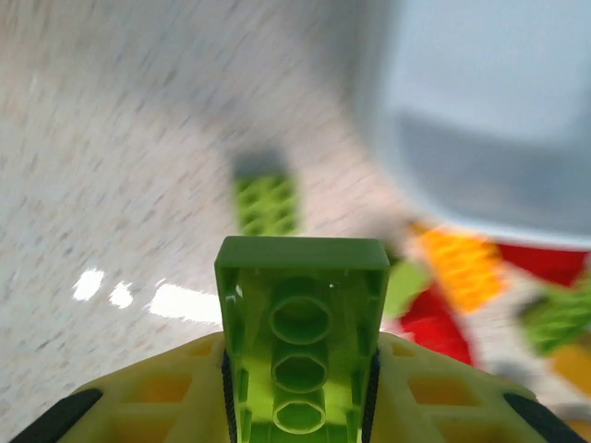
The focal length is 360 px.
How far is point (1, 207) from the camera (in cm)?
16.9
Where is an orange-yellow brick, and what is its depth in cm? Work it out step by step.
Location: (464, 262)
Opposite edges: (435, 272), (491, 244)
Apparent size = √((491 − 435)² + (272 − 244)²) = 63 px
Real size ≈ 3.6 cm
Distance = focal length × real size / apparent size = 360 × 3.6 / 63 = 20.6 cm
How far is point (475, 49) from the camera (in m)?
0.190
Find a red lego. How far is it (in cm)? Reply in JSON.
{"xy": [557, 267], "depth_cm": 19.0}
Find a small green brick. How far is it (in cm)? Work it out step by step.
Location: (268, 202)
Opposite edges: (237, 209), (296, 203)
Apparent size = √((296 − 237)² + (209 − 203)²) = 59 px
Real size ≈ 2.8 cm
Distance = focal length × real size / apparent size = 360 × 2.8 / 59 = 17.1 cm
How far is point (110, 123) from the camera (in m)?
0.169
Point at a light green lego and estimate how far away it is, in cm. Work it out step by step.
Location: (302, 299)
Opposite edges: (226, 340), (376, 340)
Apparent size = 376 − 226 = 150 px
Real size ≈ 3.1 cm
Distance = focal length × real size / apparent size = 360 × 3.1 / 150 = 7.4 cm
